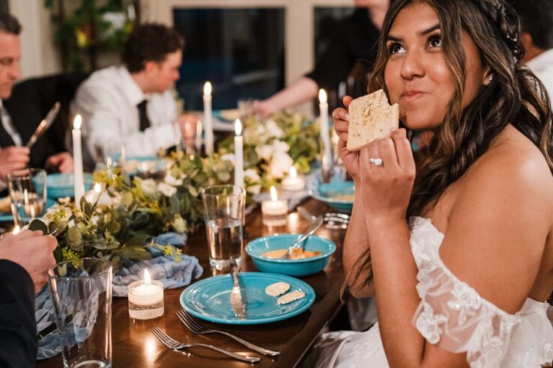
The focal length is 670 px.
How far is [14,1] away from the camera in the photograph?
172 inches

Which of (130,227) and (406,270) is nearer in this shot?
(406,270)

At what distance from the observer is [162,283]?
1398 millimetres

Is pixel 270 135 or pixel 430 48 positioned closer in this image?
pixel 430 48

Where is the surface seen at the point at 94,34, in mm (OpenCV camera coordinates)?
(-1253, -1034, 4642)

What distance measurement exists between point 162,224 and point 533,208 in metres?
1.00

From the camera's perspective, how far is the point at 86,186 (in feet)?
7.28

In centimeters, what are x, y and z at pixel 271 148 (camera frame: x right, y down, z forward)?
(-2, -12, 229)

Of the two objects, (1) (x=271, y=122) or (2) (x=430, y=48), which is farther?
(1) (x=271, y=122)

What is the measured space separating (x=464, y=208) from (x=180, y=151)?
4.22 feet

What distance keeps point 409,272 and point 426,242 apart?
0.11m

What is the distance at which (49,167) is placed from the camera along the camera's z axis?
2.81 m

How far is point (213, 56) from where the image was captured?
5.03 metres

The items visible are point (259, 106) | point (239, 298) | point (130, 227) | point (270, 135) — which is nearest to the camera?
point (239, 298)

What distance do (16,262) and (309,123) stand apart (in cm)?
216

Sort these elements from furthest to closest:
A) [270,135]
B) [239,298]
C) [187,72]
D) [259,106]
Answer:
1. [187,72]
2. [259,106]
3. [270,135]
4. [239,298]

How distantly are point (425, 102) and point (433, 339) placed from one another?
0.44 metres

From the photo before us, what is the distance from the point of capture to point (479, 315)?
3.28 feet

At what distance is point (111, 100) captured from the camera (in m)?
3.41

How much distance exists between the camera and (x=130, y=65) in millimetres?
3493

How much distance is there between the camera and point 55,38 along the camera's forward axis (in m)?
4.67

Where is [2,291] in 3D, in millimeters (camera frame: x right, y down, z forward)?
(-388, 152, 974)

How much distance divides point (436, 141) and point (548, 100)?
226 mm
